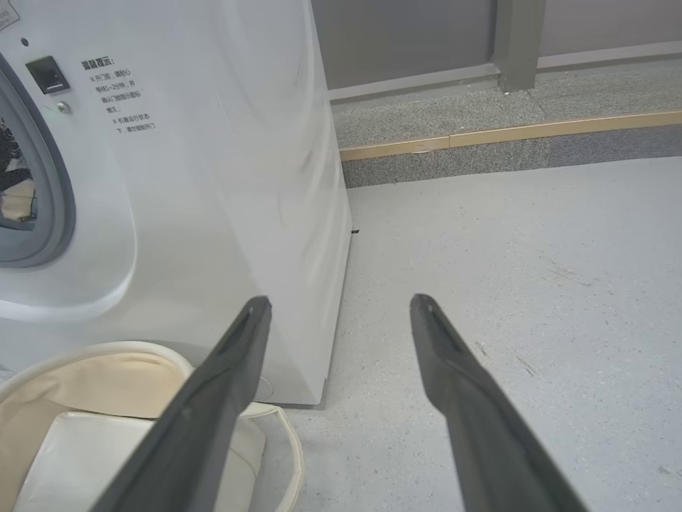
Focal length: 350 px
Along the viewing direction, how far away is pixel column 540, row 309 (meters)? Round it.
roughly 0.58 meters

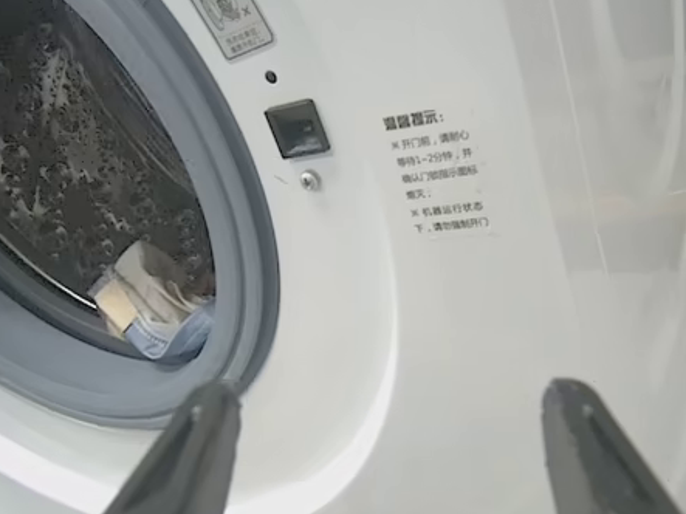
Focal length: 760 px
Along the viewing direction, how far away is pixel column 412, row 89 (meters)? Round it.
roughly 0.26 meters

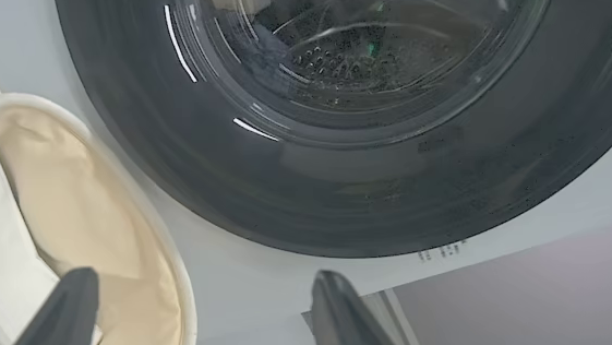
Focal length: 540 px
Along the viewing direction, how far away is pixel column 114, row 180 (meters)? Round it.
roughly 0.53 meters

